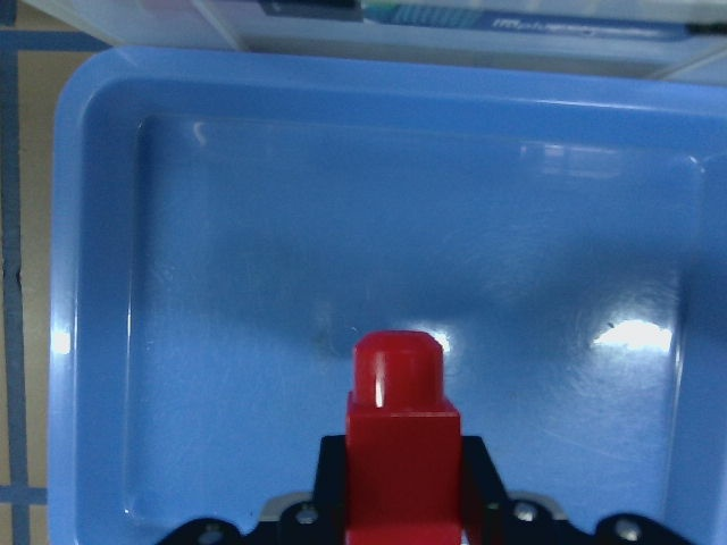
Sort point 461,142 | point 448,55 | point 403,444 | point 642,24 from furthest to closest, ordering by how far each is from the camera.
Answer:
1. point 461,142
2. point 448,55
3. point 642,24
4. point 403,444

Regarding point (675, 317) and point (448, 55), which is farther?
point (675, 317)

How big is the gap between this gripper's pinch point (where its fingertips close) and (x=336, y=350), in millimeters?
115

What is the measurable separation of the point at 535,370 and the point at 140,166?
0.23m

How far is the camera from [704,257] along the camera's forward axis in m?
0.26

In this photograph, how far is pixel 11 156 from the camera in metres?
0.27

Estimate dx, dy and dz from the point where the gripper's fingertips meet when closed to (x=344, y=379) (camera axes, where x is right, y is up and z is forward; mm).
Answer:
(-24, 3, 111)

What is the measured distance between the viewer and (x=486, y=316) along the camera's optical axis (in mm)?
268

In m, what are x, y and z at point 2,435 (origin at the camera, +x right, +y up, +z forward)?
(-0.196, -0.088, 0.280)

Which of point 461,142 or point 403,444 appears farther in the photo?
point 461,142

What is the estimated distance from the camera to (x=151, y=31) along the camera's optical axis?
214 mm

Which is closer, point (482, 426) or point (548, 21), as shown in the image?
point (548, 21)

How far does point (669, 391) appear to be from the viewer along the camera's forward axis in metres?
0.27

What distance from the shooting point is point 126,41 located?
0.23 m

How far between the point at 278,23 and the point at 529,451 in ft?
0.77

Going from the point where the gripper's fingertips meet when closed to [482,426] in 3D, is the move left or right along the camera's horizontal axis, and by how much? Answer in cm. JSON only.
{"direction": "right", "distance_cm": 4.7}

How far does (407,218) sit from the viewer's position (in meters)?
0.26

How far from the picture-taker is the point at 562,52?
0.725 ft

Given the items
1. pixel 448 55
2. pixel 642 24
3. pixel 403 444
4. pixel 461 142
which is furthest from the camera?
pixel 461 142

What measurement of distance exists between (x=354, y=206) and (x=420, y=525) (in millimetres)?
160

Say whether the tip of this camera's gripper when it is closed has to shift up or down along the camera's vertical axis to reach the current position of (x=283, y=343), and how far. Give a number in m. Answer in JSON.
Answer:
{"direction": "up", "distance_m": 0.022}

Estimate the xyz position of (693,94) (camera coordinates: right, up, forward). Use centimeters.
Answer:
(14.3, 7.8, 23.0)

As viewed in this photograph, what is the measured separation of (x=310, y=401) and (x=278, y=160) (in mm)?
124

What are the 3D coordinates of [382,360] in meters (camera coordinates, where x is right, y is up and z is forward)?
(0.004, -0.026, 0.152)

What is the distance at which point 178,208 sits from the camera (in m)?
0.27

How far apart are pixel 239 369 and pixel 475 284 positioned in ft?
0.42
